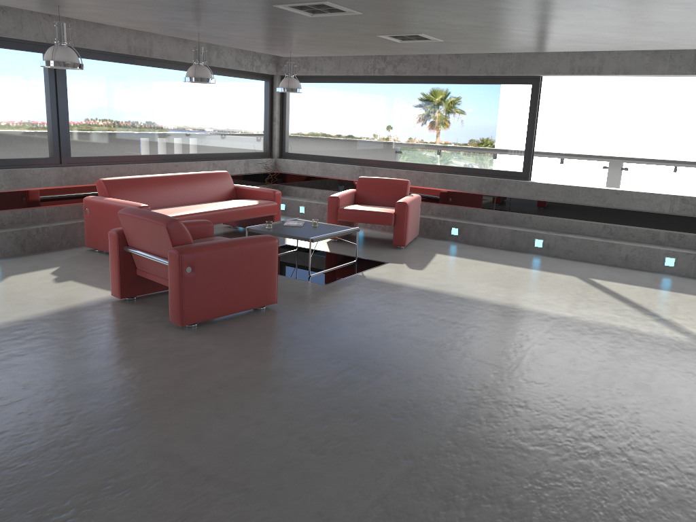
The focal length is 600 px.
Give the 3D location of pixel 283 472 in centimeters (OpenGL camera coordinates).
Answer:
(-32, -104, -297)

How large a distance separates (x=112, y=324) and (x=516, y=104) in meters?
6.59

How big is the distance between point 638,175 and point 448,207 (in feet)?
11.4

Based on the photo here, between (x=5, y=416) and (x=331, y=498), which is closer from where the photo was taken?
(x=331, y=498)

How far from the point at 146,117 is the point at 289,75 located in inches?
86.3

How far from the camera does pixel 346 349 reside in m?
4.61

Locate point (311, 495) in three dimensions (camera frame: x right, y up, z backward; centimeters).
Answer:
(-17, -109, -280)

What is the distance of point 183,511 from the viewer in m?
2.65

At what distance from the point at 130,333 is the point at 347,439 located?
2.27 meters

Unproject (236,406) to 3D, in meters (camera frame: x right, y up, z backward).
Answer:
(-0.67, -0.88, -3.63)

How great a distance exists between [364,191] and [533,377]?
5374mm

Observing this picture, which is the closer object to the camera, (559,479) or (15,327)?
(559,479)

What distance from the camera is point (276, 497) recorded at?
109 inches

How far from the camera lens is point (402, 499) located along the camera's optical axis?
2802 millimetres

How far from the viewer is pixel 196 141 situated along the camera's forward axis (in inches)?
383

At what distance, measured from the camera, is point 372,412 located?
363 centimetres

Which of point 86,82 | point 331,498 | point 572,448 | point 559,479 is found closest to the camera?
point 331,498

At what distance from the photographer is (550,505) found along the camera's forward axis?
2815 mm

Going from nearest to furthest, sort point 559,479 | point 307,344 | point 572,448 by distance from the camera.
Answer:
1. point 559,479
2. point 572,448
3. point 307,344

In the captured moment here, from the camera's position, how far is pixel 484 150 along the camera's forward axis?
928 cm

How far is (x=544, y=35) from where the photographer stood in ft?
19.9

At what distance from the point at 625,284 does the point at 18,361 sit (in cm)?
622

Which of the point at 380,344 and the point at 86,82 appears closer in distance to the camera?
the point at 380,344
